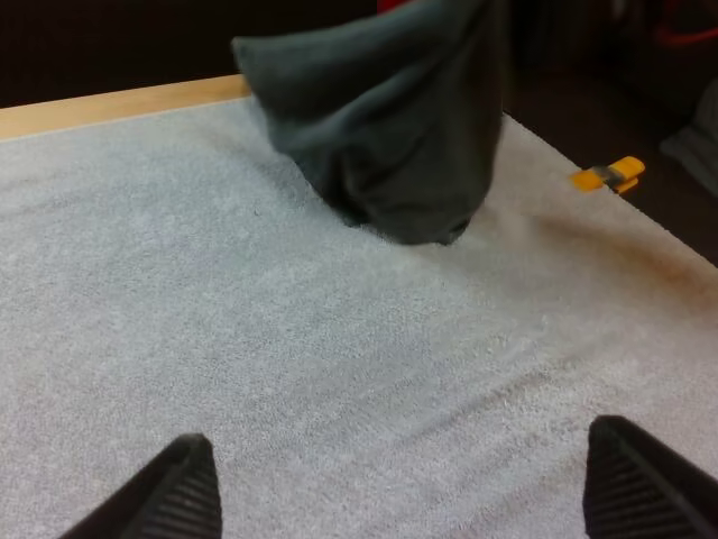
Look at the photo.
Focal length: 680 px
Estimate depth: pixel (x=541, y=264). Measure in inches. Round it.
That's 21 inches.

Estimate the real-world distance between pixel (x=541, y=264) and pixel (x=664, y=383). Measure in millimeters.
Around 125 millimeters, point to point.

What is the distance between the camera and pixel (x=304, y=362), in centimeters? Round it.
Estimated at 40 centimeters.

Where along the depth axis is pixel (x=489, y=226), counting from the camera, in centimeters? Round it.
Roughly 55 centimeters.

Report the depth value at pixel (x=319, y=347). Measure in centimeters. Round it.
42 centimeters.

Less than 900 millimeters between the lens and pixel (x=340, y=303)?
yes

